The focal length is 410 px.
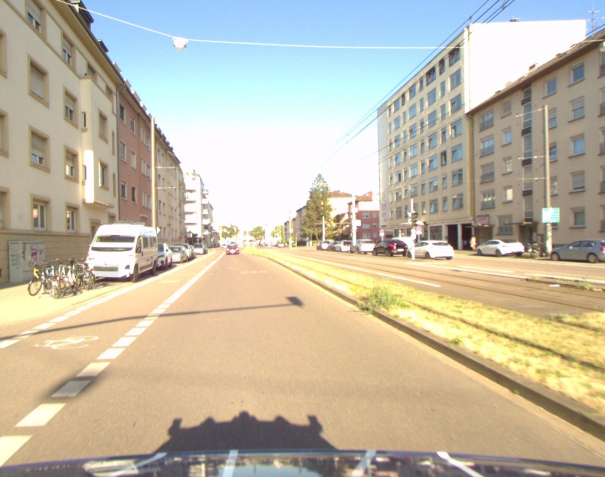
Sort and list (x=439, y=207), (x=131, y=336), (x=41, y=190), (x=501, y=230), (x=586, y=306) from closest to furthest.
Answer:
(x=131, y=336) → (x=586, y=306) → (x=41, y=190) → (x=501, y=230) → (x=439, y=207)

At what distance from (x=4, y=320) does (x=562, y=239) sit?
3922 cm

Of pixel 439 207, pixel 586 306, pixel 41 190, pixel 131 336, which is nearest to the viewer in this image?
pixel 131 336

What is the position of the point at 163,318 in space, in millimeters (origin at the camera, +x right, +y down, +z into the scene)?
(-3130, 1784, 8594)

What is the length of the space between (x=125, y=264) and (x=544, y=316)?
13352 mm

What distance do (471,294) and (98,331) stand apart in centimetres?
1020

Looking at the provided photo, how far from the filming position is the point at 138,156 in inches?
1399

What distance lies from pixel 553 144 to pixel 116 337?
130 feet

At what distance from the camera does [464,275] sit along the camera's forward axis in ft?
61.3

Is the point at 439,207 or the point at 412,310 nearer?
the point at 412,310

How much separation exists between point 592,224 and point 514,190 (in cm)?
892

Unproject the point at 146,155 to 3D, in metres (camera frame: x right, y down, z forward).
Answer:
(-15.62, -8.17, 38.14)

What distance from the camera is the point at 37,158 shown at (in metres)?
17.0

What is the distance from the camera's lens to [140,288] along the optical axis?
14.6 metres

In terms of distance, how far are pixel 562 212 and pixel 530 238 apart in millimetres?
5080

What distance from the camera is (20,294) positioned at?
11.9 meters

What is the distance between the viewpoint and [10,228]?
1438 centimetres

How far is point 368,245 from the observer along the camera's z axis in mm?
44555

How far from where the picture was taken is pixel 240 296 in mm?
12082

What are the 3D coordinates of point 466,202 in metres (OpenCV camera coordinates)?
(17.46, -3.93, 49.08)

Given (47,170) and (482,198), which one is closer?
(47,170)

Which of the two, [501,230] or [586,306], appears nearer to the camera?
[586,306]

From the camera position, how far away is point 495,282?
15.9m
